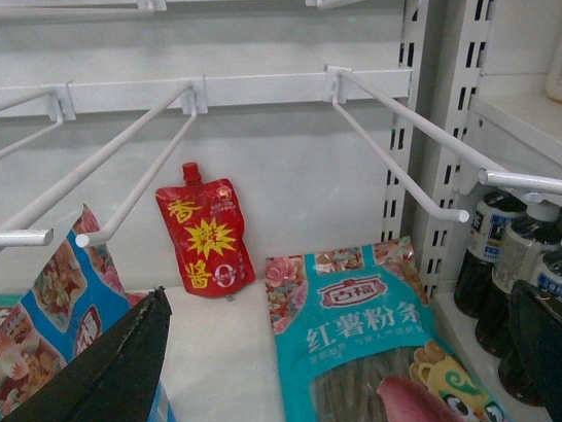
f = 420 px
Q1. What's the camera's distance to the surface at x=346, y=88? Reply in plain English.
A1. Roughly 42.3 centimeters from the viewpoint.

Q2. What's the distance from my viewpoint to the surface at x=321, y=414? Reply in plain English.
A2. Roughly 36.2 centimeters.

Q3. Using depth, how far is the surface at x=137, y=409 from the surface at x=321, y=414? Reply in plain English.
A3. It's about 31.9 centimeters.

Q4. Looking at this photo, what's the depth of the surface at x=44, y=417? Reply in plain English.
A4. 6.3 centimeters.

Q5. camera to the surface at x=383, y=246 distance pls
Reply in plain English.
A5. Somewhere near 55.4 centimeters.

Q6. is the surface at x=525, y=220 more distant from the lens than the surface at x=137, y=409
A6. Yes.

